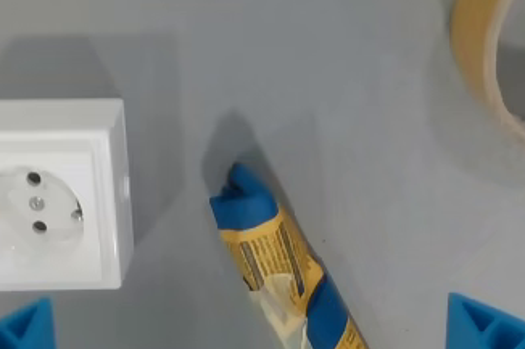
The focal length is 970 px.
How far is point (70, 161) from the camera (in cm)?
34.0
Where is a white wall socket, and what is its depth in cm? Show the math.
Position in the image: (34, 169)
Endpoints: (32, 101), (35, 289)
Span in the image = sqrt((35 - 32)^2 + (289 - 101)^2) = 188 px
Physical span ≈ 7.2 cm
Distance from the camera = focal length * physical span / span in the image = 970 * 7.2 / 188 = 37.1 cm
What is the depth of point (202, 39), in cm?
36.8
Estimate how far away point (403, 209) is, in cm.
40.0
